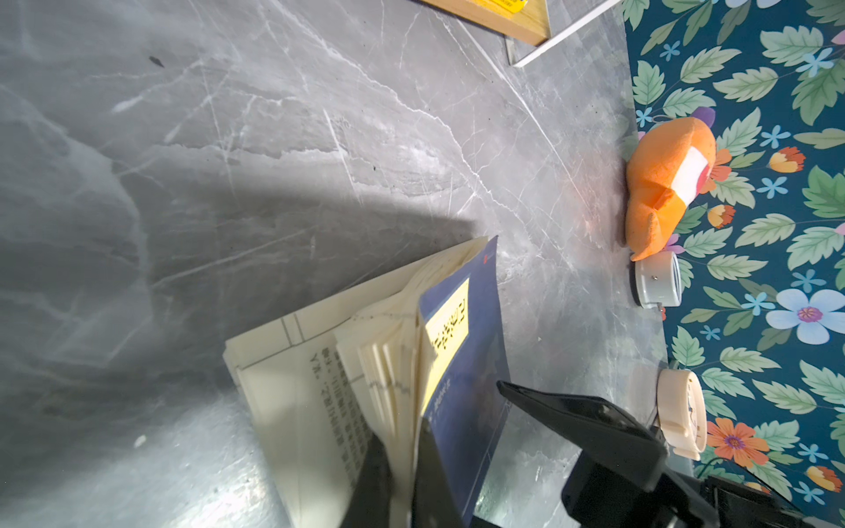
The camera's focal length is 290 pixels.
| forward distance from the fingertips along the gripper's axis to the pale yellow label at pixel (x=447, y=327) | 0.047 m |
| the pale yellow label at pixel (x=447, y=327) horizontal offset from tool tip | 0.020 m right |
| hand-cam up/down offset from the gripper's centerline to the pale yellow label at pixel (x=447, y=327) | 0.004 m up |
